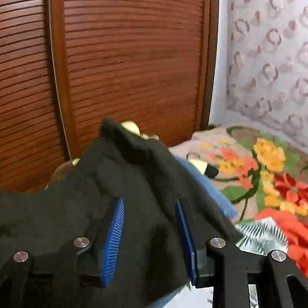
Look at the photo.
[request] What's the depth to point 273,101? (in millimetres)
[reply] around 1535 millimetres
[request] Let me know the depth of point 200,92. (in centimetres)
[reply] around 105.3 centimetres
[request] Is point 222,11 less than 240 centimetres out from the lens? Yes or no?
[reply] yes
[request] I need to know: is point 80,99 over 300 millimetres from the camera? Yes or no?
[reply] yes
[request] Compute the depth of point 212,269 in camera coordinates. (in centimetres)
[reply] around 6.5 centimetres
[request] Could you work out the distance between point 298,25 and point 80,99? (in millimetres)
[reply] around 1670 millimetres
